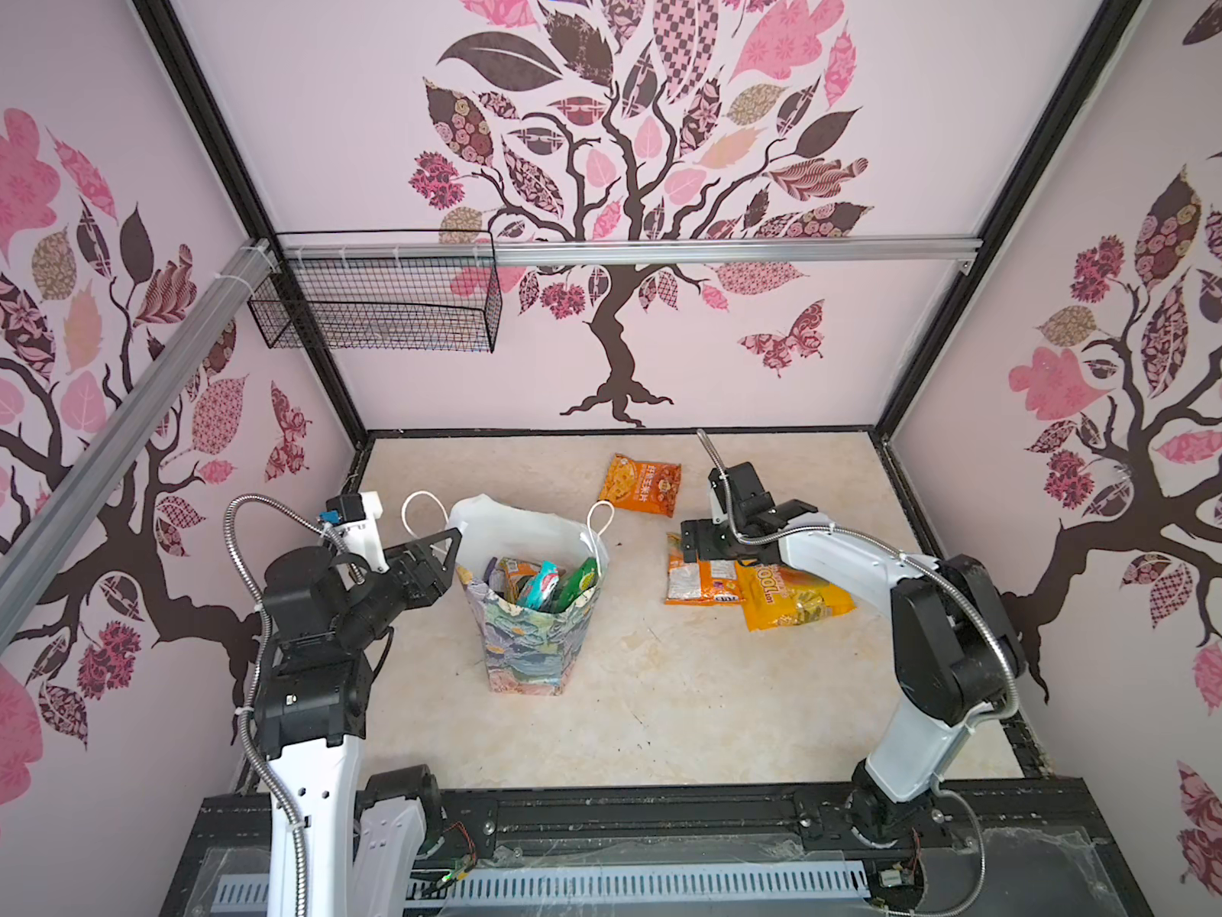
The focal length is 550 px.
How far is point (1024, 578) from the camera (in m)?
0.863
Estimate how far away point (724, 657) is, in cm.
91.5
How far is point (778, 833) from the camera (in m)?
0.753
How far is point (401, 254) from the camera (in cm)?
92.0
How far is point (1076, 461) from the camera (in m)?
0.788
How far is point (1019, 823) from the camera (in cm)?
76.6
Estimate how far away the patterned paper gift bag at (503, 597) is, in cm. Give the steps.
Opposite edges: (497, 690), (509, 504)
Real span ≈ 29.2 cm
Span in the image = √((509 − 497)² + (690 − 504)²) = 186 px
Depth = focal length × real span / span in the image = 550 × 29.2 / 186 = 86.3 cm
